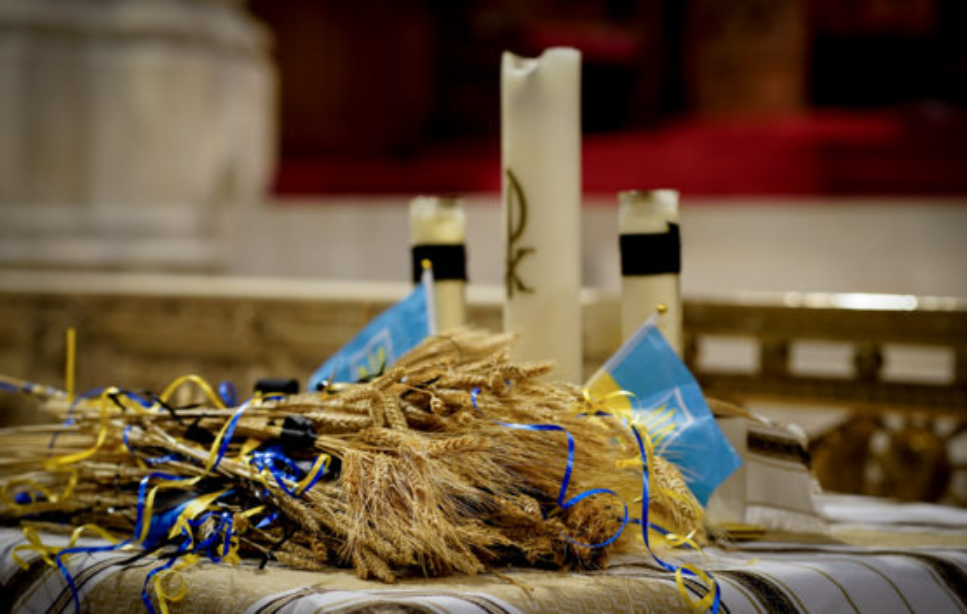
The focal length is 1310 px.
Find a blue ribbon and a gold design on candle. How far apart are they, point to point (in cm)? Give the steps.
Blue ribbon: pixel (567, 475), depth ≈ 109.8 cm
Gold design on candle: pixel (516, 234), depth ≈ 135.0 cm
Difference in the image plane ≈ 21.8 cm
Depth difference = 135.0 - 109.8 = 25.2 cm
Total distance = sqrt(difference in the image plane^2 + depth difference^2) = sqrt(21.8^2 + 25.2^2) = 33.3 cm
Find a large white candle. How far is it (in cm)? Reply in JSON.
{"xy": [542, 204], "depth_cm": 133.7}
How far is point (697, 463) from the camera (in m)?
1.256
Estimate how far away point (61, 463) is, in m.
1.284
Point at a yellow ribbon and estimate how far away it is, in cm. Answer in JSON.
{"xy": [54, 550], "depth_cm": 119.9}
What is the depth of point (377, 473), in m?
1.094
